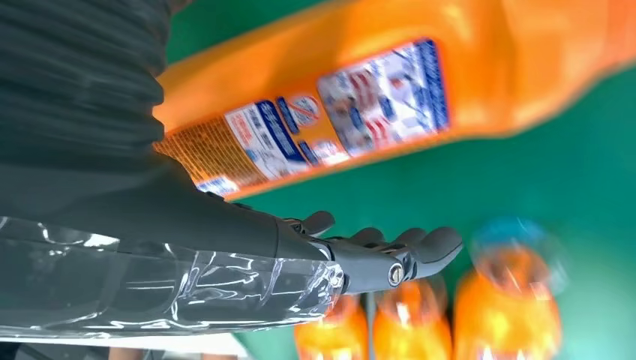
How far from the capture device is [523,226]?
7.95 inches

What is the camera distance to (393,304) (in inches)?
9.02

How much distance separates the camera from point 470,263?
0.226 metres

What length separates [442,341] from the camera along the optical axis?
23.4cm

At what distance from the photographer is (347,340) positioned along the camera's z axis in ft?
0.841
